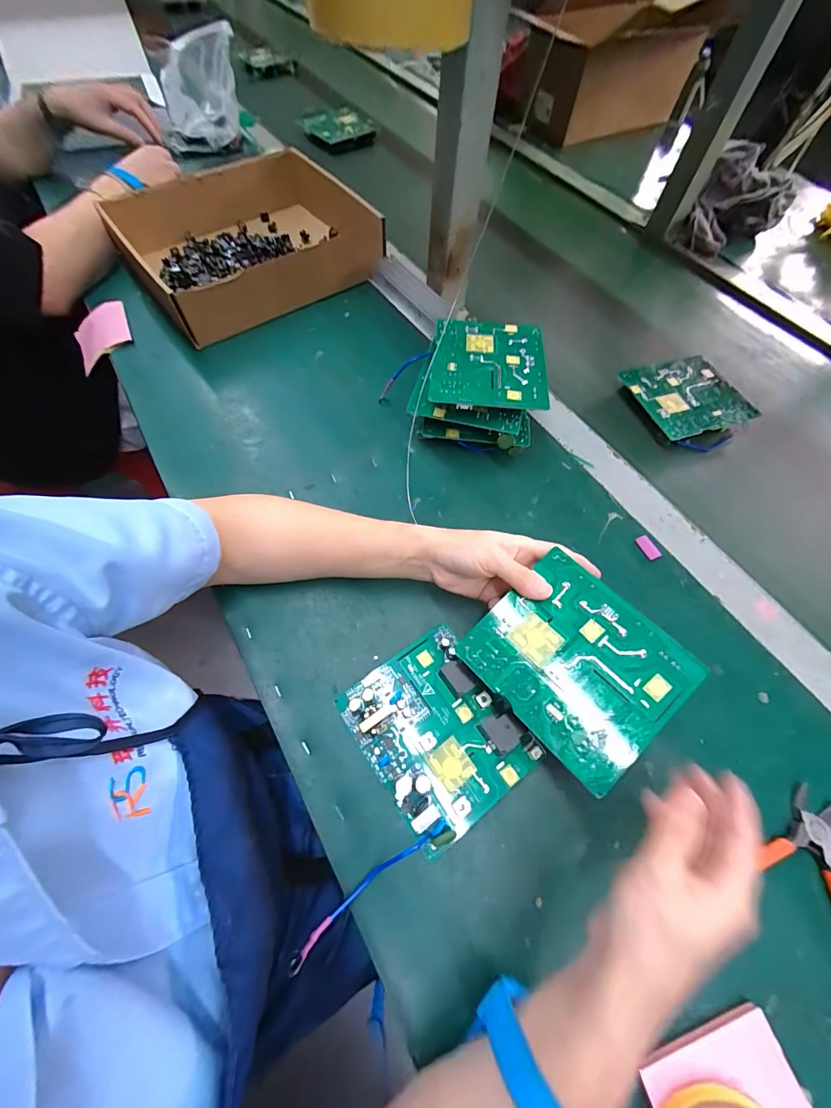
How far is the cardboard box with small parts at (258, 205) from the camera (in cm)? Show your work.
Opposite edges: (146, 292), (368, 202)
True span ~ 32.9 cm
Span in the image = sqrt((368 - 146)**2 + (292 - 202)**2) = 240 px
Focal length ~ 400 px
Distance from the camera = focal length * true span / span in the image = 400 * 32.9 / 240 = 54.8 cm
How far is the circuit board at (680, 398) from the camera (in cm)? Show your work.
Opposite edges: (618, 374), (759, 413)
True span ~ 17.8 cm
Span in the image = sqrt((759 - 618)**2 + (413 - 374)**2) = 146 px
Distance from the camera = focal length * true span / span in the image = 400 * 17.8 / 146 = 48.8 cm
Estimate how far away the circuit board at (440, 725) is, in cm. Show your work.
Opposite edges: (372, 670), (485, 815)
True span ~ 14.2 cm
Span in the image = sqrt((485 - 372)**2 + (815 - 670)**2) = 184 px
Distance from the camera = focal length * true span / span in the image = 400 * 14.2 / 184 = 30.9 cm
